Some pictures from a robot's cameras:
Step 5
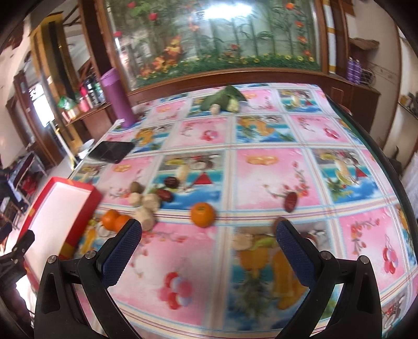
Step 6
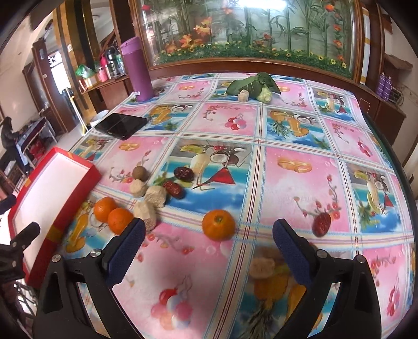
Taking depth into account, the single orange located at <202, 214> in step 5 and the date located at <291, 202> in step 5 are four inches apart.
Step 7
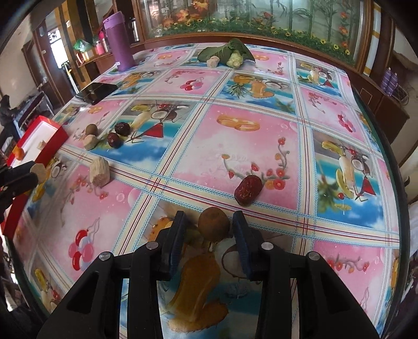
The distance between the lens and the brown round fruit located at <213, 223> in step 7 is four inches.
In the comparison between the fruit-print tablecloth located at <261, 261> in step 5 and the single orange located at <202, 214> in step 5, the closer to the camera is the fruit-print tablecloth.
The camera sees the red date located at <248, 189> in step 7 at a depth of five inches.
